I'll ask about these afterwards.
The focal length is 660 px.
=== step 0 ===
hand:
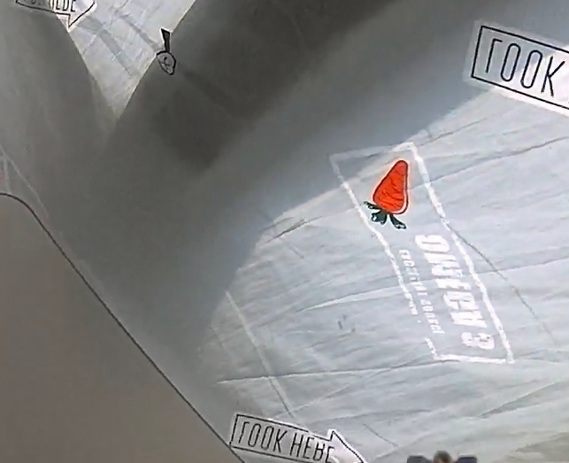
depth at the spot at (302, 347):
0.665 m
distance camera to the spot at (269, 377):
0.691 m
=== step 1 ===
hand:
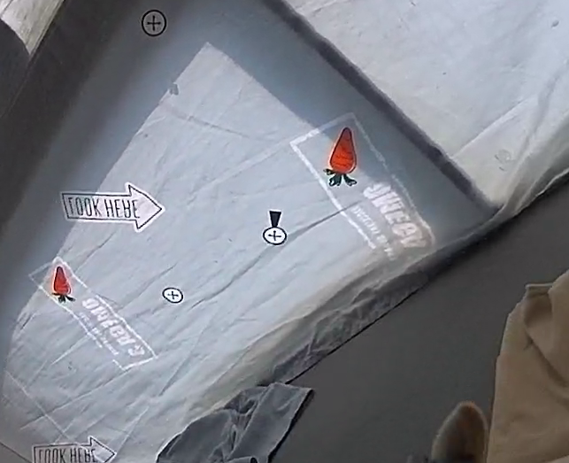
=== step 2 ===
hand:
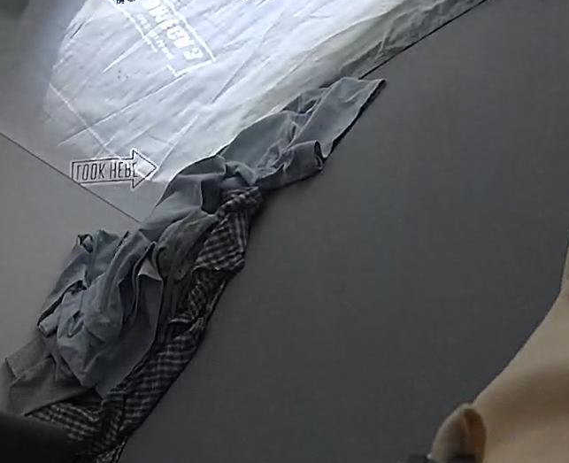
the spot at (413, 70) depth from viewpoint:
0.702 m
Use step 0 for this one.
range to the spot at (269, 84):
0.532 m
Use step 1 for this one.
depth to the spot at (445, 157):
0.643 m
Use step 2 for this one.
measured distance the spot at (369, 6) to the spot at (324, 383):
0.524 m
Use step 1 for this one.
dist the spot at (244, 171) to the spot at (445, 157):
0.223 m
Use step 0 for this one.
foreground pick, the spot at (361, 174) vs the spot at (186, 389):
the spot at (361, 174)
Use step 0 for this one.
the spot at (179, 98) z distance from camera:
0.624 m
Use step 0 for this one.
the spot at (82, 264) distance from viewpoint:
0.688 m
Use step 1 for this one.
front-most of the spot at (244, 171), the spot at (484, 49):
the spot at (484, 49)
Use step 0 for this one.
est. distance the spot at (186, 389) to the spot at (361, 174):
0.315 m
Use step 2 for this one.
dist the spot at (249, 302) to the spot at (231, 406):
0.129 m
